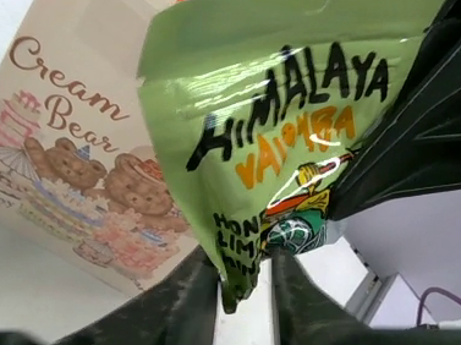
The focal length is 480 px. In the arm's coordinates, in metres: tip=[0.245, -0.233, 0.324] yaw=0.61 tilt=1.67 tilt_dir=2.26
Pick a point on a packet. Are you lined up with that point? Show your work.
Packet: pixel (283, 111)
Going straight down, the gripper lands at: (243, 255)
Offset right in the image ≈ -0.022 m, ignoring height (the point only appears right of the landing spot because of the viewpoint)
Offset up in the image ≈ 0.008 m
Image right, in the arm's axes = (cos(yaw), sin(yaw)) = (cos(0.61), sin(0.61)) = (0.820, 0.573)
Image up, in the arm's axes = (-sin(yaw), cos(yaw)) = (-0.573, 0.820)
Move = offset right × image right + offset up × image up = -0.022 × (0.820, 0.573) + 0.008 × (-0.573, 0.820) = (-0.023, -0.006) m
Target = tip + move = (0.245, -0.233) + (-0.023, -0.006) = (0.222, -0.239) m
Length of the move = √((-0.023)² + (-0.006)²) = 0.024 m
Lined up (within 0.02 m)? 0.024 ≥ 0.02, so no
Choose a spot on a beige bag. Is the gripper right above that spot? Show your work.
Beige bag: pixel (61, 99)
Going straight down, the gripper lands at: (243, 255)
Offset right in the image ≈ -0.064 m
Offset up in the image ≈ 0.184 m
Image right, in the arm's axes = (cos(yaw), sin(yaw)) = (cos(0.61), sin(0.61)) = (0.820, 0.573)
Image up, in the arm's axes = (-sin(yaw), cos(yaw)) = (-0.573, 0.820)
Move = offset right × image right + offset up × image up = -0.064 × (0.820, 0.573) + 0.184 × (-0.573, 0.820) = (-0.158, 0.114) m
Target = tip + move = (0.245, -0.233) + (-0.158, 0.114) = (0.087, -0.119) m
Length of the move = √((-0.158)² + 0.114²) = 0.195 m
Lined up (within 0.02 m)? 0.195 ≥ 0.02, so no
